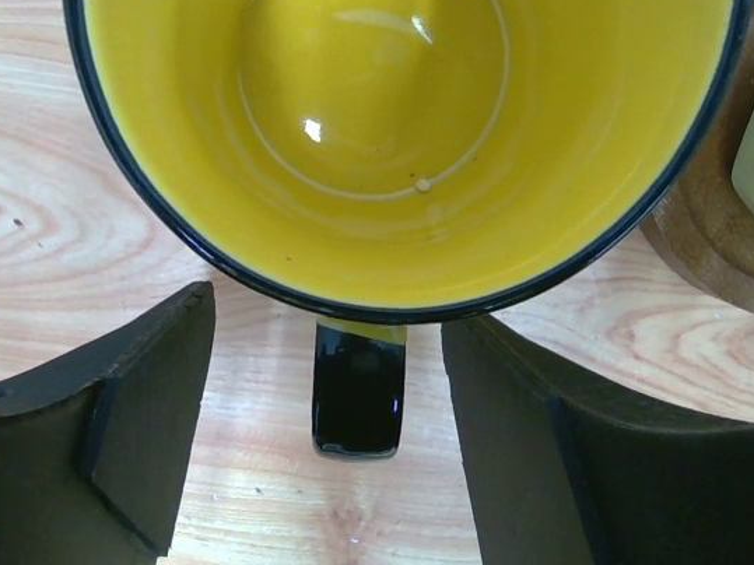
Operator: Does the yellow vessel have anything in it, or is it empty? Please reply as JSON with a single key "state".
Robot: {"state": "empty"}
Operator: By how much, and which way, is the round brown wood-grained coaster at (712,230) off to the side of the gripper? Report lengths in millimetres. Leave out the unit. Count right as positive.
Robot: 110
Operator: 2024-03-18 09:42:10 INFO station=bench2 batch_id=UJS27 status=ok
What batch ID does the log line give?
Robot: The batch ID in the log line is UJS27.
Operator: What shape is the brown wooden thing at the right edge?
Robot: It looks round, with a curved edge, though only part of it is in view.
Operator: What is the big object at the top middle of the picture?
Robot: It is a yellow mug or cup with a black rim and a handle.
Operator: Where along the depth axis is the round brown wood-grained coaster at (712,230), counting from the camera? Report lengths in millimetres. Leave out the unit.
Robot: 155
